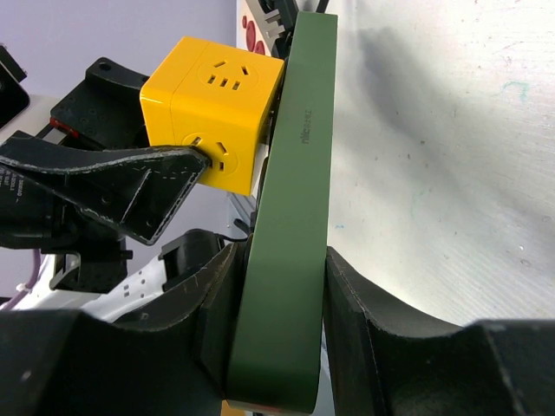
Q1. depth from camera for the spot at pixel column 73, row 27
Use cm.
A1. Approximately 53.4 cm.

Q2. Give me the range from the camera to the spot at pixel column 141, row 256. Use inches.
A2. 30.2 in, roughly.

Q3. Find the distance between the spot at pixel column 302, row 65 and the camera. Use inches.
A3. Around 7.6 in.

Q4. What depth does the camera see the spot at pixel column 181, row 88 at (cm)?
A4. Maybe 16.2 cm.

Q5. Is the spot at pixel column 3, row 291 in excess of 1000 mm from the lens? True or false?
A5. False.

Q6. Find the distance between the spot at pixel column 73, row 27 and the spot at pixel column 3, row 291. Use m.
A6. I get 0.528 m.

